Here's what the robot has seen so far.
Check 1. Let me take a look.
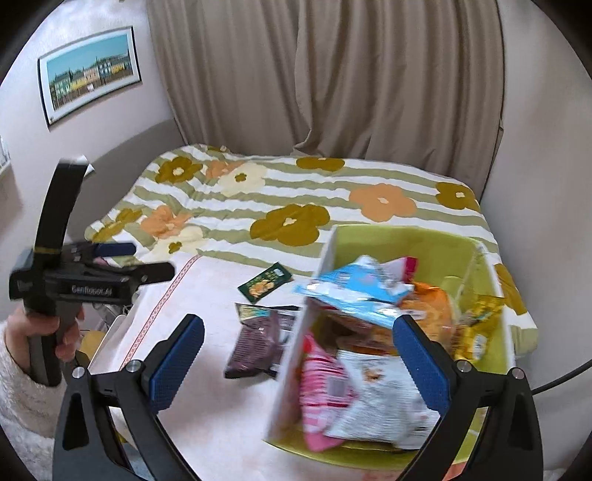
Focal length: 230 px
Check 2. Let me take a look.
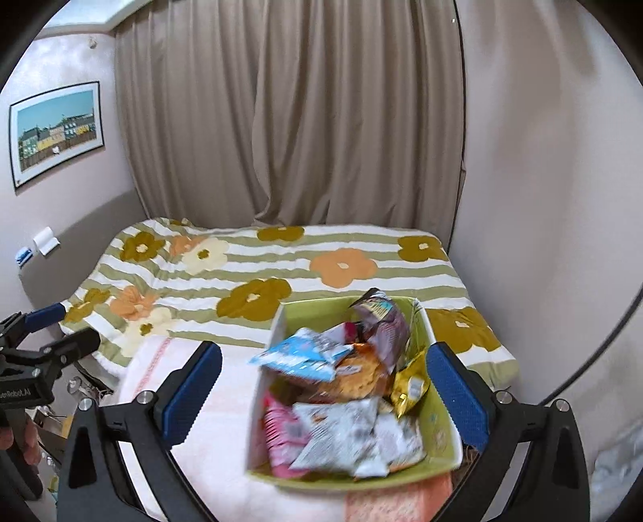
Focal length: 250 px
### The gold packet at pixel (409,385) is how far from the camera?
12.1 in

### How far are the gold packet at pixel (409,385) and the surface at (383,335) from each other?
3.3 in

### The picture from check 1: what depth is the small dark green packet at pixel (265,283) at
16.5 in

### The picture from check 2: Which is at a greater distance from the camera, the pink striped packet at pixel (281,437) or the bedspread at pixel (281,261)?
the bedspread

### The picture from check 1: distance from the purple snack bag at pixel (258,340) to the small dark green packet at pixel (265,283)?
6.0 in

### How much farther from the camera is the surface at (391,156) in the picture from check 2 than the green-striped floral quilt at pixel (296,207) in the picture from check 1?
12.6 in

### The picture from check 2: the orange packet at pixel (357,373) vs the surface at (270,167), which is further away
the surface at (270,167)

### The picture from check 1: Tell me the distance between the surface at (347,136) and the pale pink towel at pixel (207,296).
47.9 in

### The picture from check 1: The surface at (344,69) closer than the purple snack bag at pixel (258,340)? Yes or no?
no

